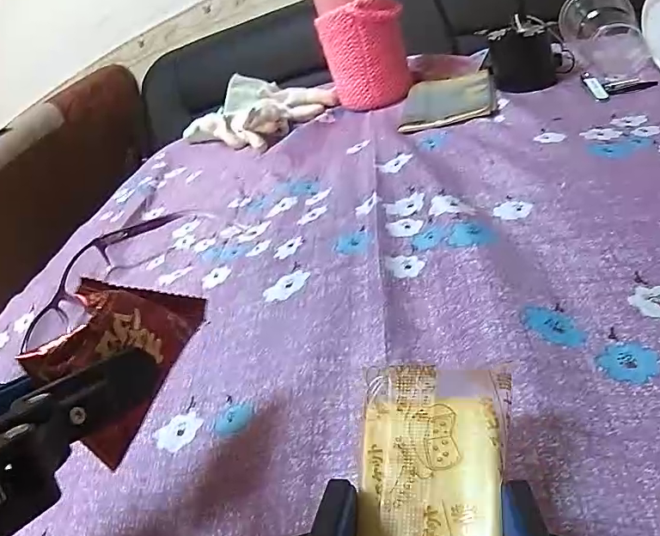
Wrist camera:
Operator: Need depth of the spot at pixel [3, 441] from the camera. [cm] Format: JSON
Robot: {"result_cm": 9.8}
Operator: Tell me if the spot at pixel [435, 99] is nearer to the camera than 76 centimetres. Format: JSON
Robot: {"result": true}
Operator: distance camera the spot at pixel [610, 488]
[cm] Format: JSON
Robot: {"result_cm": 13.0}
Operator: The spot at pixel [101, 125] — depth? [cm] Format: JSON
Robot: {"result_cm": 157.4}
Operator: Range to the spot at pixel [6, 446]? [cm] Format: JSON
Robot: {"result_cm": 9.6}
